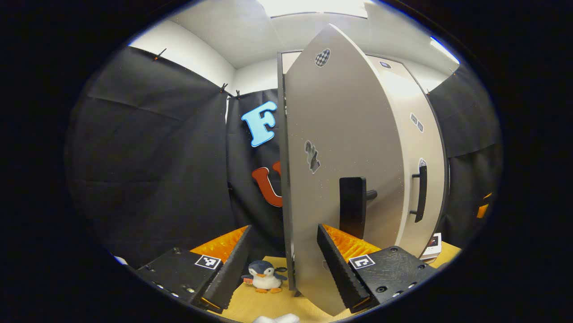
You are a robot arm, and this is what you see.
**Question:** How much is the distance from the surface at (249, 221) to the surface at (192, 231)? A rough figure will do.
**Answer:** 0.47m

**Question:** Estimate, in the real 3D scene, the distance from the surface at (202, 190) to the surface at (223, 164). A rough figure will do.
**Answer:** 0.28m

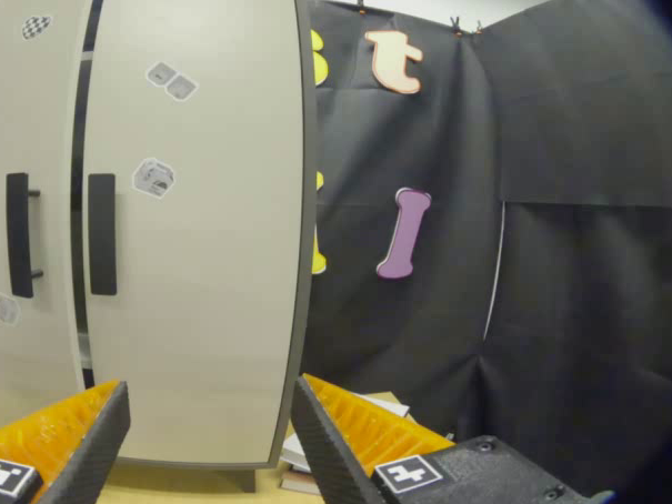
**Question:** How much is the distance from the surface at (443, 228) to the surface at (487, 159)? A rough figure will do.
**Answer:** 0.34m

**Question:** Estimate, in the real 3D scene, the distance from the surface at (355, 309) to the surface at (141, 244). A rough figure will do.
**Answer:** 0.80m

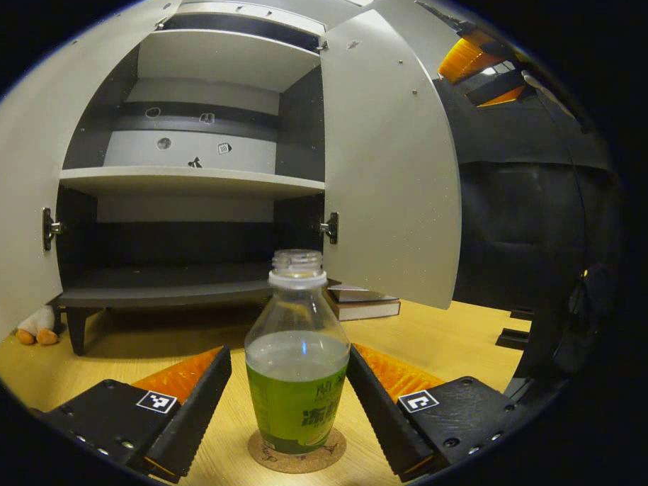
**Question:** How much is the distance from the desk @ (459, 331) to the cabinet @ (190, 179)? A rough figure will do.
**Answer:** 0.63m

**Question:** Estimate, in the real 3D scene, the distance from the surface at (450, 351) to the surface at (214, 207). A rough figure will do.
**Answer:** 0.66m

